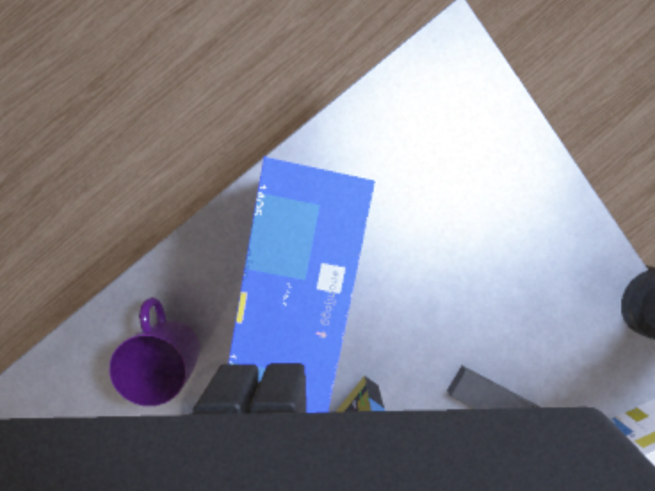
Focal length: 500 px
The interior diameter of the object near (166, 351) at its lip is 78 mm.
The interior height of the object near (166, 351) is 83 mm.
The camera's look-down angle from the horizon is 84 deg.
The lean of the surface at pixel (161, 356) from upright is 89 deg.
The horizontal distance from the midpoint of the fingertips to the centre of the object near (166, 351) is 227 mm.
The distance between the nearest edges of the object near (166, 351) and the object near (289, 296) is 76 mm.
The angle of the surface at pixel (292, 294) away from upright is 90 deg.
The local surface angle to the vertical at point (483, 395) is 90 deg.
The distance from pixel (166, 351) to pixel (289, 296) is 322 mm.
